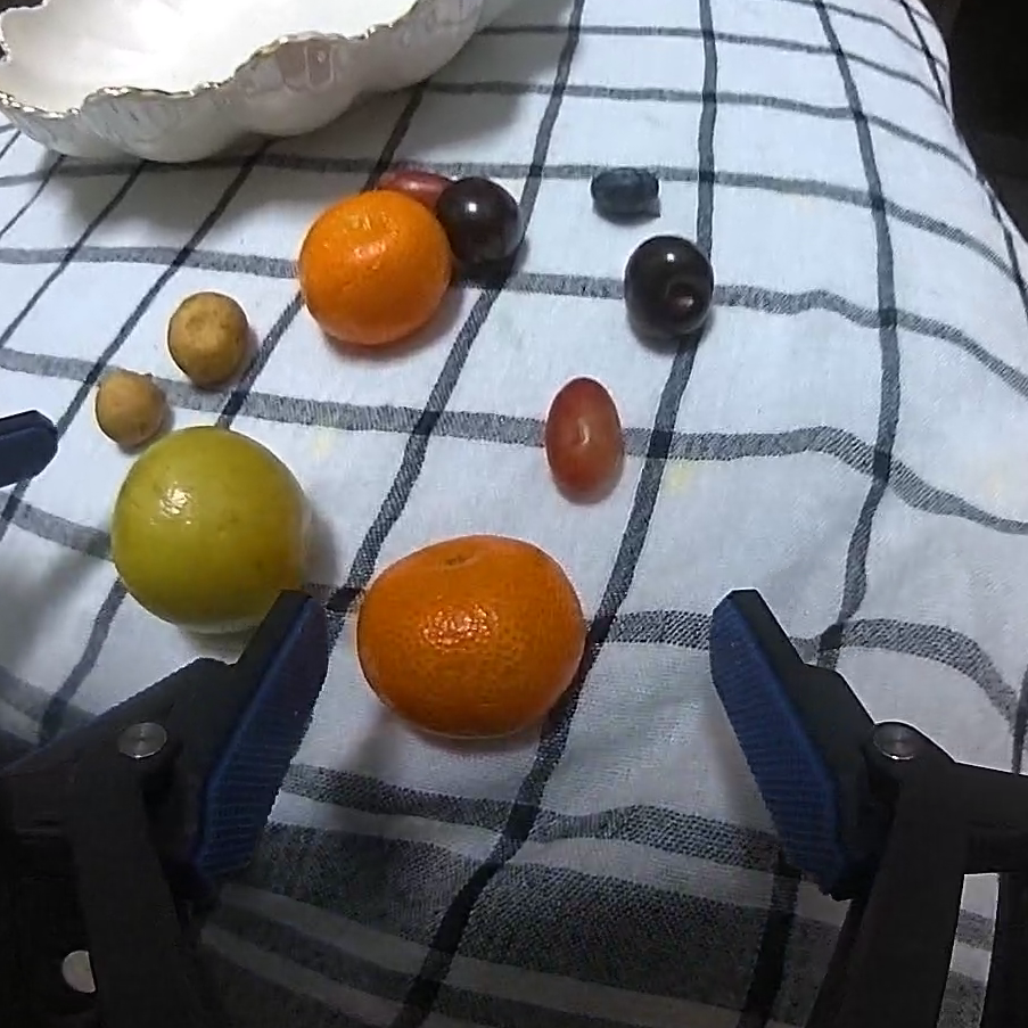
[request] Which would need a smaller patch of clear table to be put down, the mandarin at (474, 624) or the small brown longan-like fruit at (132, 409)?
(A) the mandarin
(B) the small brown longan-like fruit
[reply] B
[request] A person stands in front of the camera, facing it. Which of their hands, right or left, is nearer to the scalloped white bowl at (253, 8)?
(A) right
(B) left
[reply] A
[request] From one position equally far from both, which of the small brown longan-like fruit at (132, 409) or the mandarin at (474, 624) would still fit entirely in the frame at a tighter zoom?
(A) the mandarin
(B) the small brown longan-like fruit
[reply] B
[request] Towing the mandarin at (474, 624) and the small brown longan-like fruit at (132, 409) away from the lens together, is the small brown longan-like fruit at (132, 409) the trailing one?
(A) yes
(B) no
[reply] B
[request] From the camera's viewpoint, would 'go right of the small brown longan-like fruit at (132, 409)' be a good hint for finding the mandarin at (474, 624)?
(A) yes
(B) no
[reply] A
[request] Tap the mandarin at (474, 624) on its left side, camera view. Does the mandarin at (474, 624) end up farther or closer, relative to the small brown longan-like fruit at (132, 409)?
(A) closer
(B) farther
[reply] B
